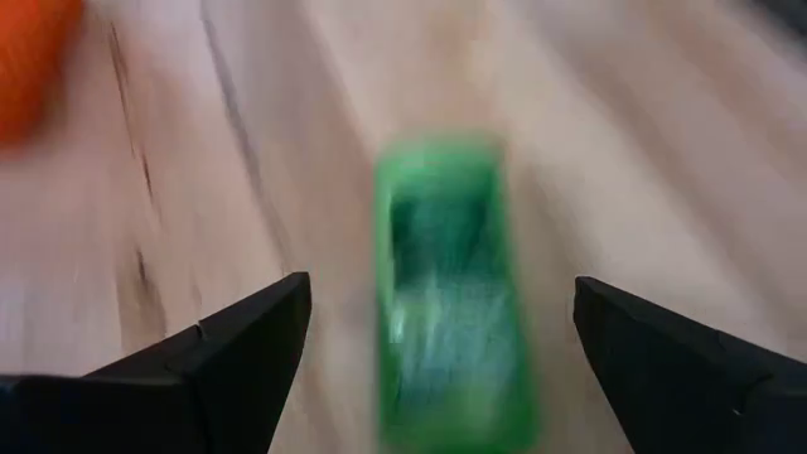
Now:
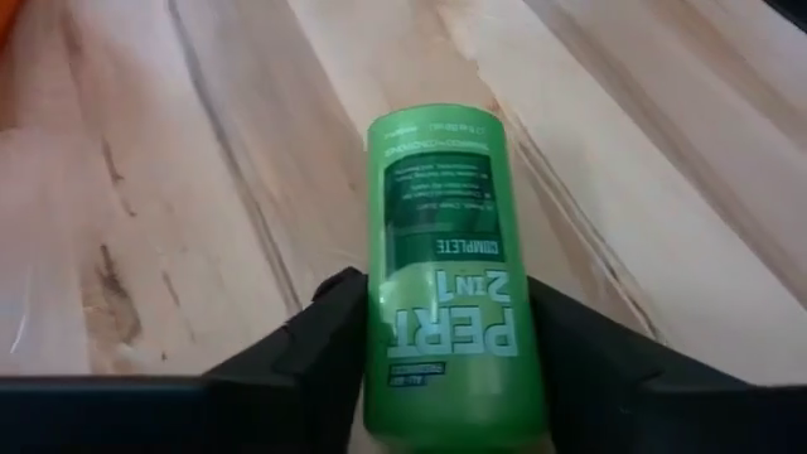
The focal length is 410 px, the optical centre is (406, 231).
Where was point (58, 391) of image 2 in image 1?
on the gripper
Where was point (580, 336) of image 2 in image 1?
on the gripper
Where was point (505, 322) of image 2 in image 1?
moved
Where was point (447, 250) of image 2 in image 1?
moved
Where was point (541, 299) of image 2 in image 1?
on the gripper
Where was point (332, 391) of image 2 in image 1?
on the gripper
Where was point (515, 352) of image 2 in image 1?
moved
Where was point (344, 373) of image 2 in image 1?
on the gripper
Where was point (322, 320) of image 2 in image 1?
on the gripper
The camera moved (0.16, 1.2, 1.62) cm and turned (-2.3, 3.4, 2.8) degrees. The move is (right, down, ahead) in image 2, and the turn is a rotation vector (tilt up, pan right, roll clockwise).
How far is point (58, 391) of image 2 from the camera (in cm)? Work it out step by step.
Same point in image 1: it moves with the camera, so can't triangulate
Depth ≈ 3.4 cm
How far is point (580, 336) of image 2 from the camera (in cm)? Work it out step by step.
Same point in image 1: it moves with the camera, so can't triangulate
Depth ≈ 7.2 cm
